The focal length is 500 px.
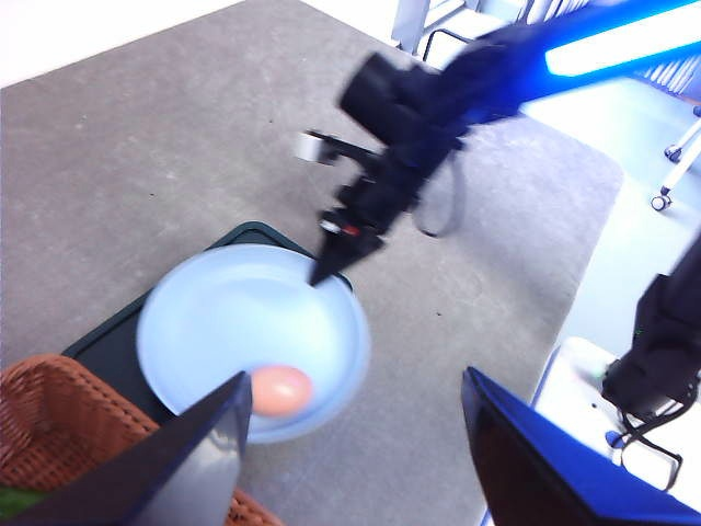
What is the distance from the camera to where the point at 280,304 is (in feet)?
1.71

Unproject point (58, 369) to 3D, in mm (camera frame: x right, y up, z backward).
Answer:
(-240, -84, -393)

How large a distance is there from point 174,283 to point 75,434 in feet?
0.51

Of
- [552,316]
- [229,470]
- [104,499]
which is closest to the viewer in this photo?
[104,499]

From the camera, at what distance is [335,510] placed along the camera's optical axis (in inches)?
16.81

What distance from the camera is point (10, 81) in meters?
0.71

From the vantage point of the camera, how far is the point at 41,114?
68.0 cm

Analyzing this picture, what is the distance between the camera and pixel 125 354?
0.47 m

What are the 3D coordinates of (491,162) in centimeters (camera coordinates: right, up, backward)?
(21.0, 16.5, -82.7)

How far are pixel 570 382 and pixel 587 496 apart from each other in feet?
1.76

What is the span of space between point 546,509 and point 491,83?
12.68 inches

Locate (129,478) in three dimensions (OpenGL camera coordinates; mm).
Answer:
(-36, -33, -78)

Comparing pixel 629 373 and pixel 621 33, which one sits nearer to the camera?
pixel 621 33

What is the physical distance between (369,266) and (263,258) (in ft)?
0.47

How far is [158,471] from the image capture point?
0.260 ft

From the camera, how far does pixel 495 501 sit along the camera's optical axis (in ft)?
0.34

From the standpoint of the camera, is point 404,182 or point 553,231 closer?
point 404,182

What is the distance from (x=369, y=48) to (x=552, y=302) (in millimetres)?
648

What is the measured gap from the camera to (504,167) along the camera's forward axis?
827 mm

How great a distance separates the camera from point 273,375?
44.3 cm

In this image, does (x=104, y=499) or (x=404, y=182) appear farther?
(x=404, y=182)

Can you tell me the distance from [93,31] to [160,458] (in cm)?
89.1

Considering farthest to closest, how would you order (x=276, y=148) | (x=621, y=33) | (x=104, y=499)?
(x=276, y=148)
(x=621, y=33)
(x=104, y=499)
